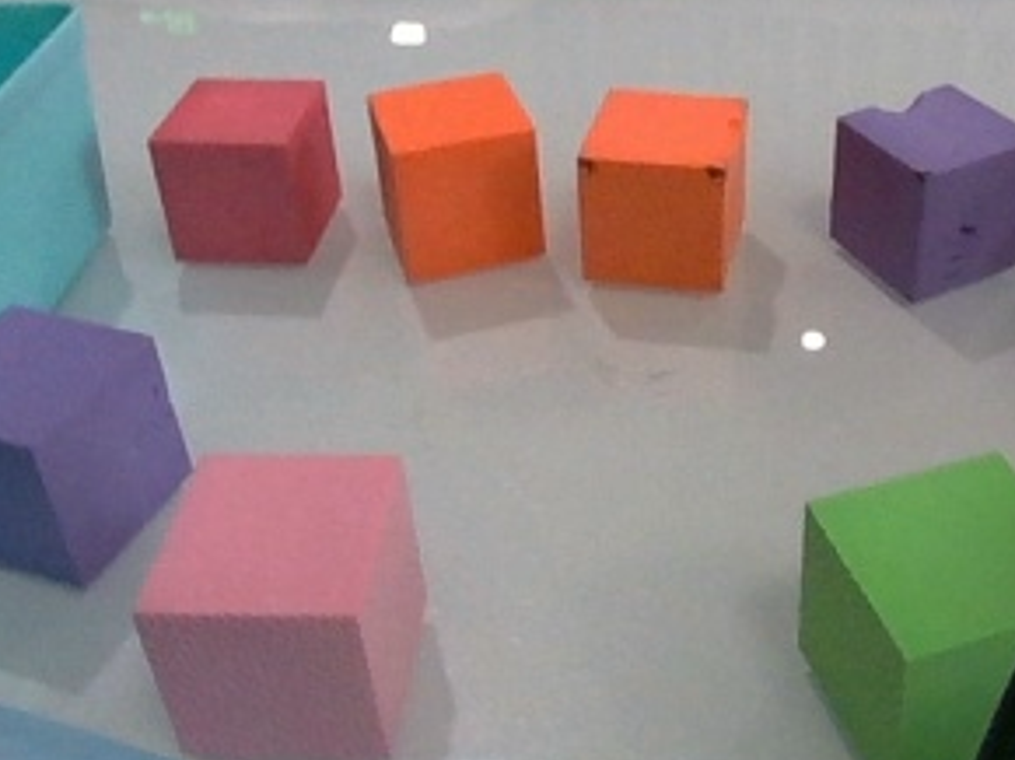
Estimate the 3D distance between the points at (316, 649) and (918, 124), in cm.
33.0
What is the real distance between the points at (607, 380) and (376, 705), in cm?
19.1
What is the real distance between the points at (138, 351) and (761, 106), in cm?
28.9
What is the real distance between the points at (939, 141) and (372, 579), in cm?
30.5
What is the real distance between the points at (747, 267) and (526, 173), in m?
0.107
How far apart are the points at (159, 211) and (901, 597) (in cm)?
38.3
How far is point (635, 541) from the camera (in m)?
0.477
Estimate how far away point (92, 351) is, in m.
0.441
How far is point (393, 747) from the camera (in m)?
0.380
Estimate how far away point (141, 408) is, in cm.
44.8
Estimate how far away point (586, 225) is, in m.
0.567
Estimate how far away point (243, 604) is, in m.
0.355
